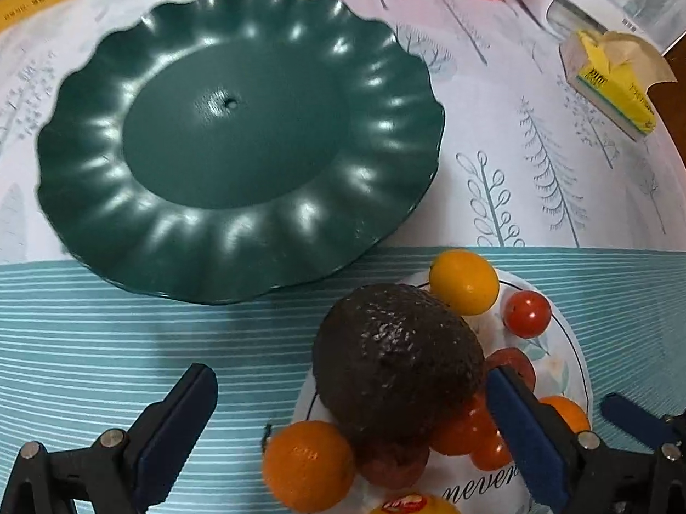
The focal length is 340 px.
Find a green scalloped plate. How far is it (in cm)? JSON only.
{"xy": [235, 144], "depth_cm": 16.3}
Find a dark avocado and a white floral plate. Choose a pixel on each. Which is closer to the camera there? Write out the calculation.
Dark avocado: at (397, 361), depth ≈ 10.7 cm
White floral plate: at (497, 507), depth ≈ 14.7 cm
Comparison: 10.7 < 14.7
Closer to the camera: dark avocado
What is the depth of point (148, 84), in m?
0.163
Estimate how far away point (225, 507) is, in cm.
12.2
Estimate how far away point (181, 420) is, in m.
0.081
